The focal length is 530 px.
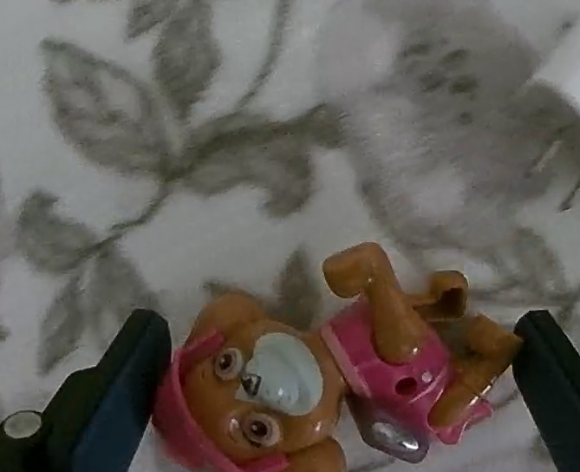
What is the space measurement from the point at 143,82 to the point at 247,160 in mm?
38

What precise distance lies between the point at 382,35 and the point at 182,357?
0.097 metres

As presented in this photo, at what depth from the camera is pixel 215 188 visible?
138 millimetres

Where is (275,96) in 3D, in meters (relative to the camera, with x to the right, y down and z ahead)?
(-0.004, -0.037, 0.138)

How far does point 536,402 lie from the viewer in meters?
0.098

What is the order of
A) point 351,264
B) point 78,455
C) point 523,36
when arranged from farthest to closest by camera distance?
point 523,36 → point 351,264 → point 78,455

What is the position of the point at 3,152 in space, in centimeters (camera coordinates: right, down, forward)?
(-8.8, -2.3, 14.5)

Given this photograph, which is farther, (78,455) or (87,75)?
(87,75)

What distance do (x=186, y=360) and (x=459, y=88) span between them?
3.78 inches

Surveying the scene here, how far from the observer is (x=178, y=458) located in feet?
0.353

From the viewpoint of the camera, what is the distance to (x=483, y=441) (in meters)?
0.128

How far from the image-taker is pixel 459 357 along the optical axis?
0.370ft

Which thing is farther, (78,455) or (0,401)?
(0,401)

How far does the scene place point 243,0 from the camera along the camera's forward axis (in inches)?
5.52

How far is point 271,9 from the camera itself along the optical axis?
5.48 inches

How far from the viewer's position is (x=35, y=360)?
14.1 centimetres

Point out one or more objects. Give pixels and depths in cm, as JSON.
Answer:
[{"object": "toy dog", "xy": [329, 376], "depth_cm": 10.2}]

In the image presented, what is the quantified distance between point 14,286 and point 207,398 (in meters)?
0.079
